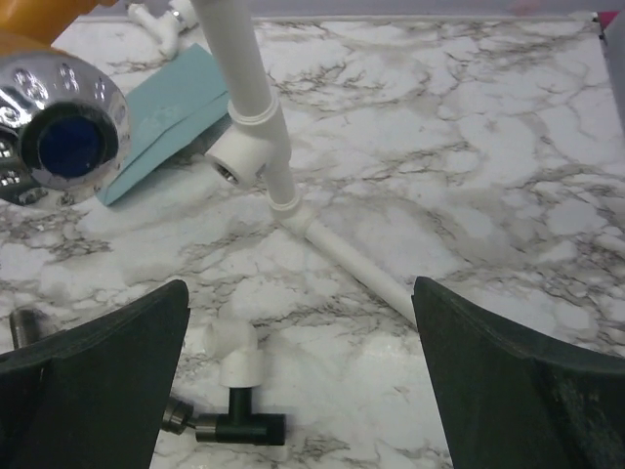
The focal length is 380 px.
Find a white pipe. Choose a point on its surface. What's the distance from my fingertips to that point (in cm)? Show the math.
Where the fingertips would meet: pixel (300, 287), depth: about 14.9 cm
White pipe: pixel (225, 19), depth: about 18.4 cm
Ahead = object depth - fingertip depth = 18.4 - 14.9 = 3.5 cm
Right of the fingertips: about -3.8 cm
Down from the fingertips: about -12.5 cm
Straight-line distance = sqrt(ahead^2 + right^2 + down^2) = sqrt(3.5^2 + (-3.8)^2 + (-12.5)^2) = 13.5 cm
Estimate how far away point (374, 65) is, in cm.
47.2
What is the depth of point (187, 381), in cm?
35.7
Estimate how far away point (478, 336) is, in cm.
9.0
